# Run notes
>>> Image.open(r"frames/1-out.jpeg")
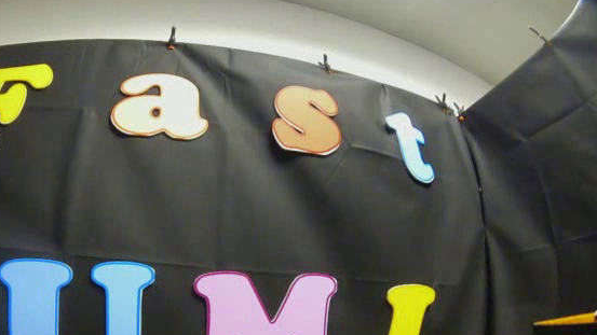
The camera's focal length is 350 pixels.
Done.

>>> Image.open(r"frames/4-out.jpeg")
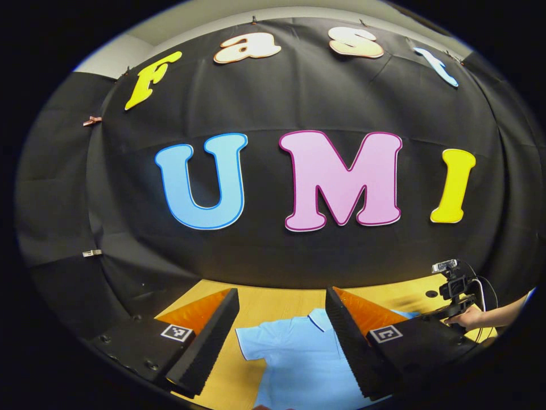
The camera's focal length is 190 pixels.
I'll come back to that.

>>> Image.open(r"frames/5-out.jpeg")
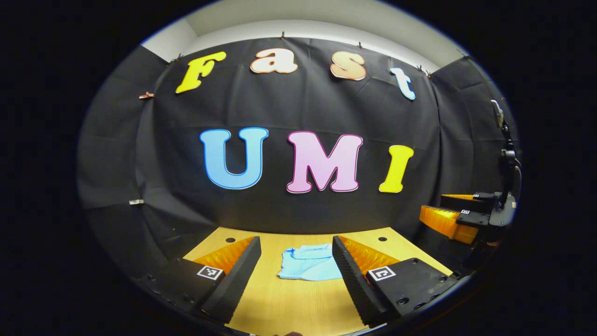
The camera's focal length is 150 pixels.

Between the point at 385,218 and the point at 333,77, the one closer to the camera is the point at 333,77.
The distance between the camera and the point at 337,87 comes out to 63.4cm.
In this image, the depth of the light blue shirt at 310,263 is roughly 52.9cm.
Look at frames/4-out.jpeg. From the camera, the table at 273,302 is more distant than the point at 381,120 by 18.0cm.
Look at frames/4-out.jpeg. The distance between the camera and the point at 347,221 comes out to 49.3cm.
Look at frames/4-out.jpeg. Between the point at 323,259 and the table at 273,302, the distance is 26.4cm.
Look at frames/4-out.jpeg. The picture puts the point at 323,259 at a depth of 55.5cm.
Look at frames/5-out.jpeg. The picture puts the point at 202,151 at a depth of 60.2cm.
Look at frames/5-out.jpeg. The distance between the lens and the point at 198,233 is 68.9cm.
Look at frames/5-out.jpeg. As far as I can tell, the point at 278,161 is 65.4cm from the camera.
